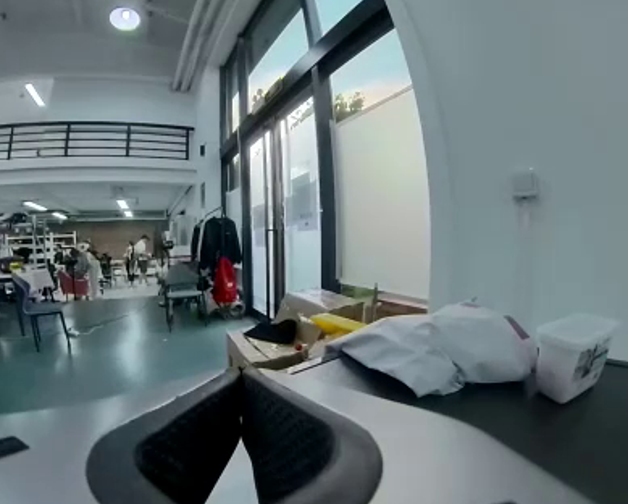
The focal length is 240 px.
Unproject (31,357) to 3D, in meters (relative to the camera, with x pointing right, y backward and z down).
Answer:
(-2.585, -1.208, 1.086)

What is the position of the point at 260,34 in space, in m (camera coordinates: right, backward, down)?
(-0.572, -2.845, -3.221)

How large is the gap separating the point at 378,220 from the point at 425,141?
0.699 m

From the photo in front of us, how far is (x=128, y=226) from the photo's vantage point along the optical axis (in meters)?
5.561

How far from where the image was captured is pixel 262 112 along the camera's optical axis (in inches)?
102.35

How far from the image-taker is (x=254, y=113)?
272.9 cm

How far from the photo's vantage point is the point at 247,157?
316.0 centimetres

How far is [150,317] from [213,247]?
1.417 meters

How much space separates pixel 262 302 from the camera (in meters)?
2.998

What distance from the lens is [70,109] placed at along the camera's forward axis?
9.655 ft

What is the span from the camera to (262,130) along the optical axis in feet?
9.166

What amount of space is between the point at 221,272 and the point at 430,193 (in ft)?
8.219

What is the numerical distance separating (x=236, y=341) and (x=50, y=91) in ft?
21.279

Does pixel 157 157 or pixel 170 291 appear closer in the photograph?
pixel 170 291

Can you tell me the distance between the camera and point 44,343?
60.15 inches

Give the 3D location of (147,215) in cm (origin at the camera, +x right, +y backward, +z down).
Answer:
(-474.3, -589.9, -108.3)

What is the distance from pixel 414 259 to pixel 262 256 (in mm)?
1909

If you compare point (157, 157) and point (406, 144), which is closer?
point (406, 144)

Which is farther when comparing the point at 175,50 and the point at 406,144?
the point at 175,50

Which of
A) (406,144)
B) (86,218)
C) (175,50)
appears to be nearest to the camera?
(406,144)

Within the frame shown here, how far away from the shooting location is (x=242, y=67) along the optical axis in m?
3.211

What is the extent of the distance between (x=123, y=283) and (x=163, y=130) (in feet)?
13.226

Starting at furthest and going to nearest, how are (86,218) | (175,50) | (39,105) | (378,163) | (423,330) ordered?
(86,218), (175,50), (39,105), (378,163), (423,330)
